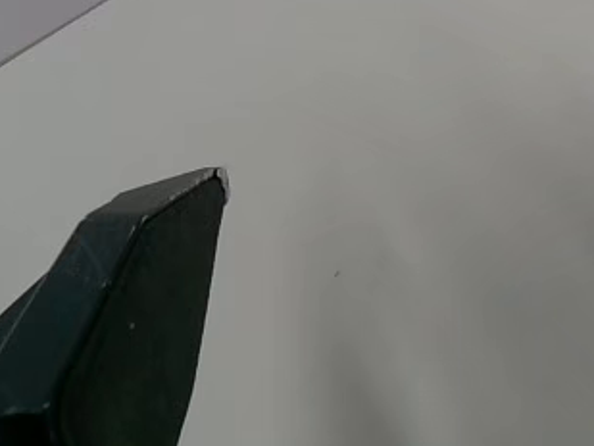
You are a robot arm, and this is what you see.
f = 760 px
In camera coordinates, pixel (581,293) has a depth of sixteen centimetres.
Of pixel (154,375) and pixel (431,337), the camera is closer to pixel (154,375).
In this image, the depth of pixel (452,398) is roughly sixteen centimetres.
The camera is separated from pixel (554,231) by seventeen centimetres.
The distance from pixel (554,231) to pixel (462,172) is three centimetres.
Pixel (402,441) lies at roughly sixteen centimetres from the camera.
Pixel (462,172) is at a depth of eighteen centimetres.
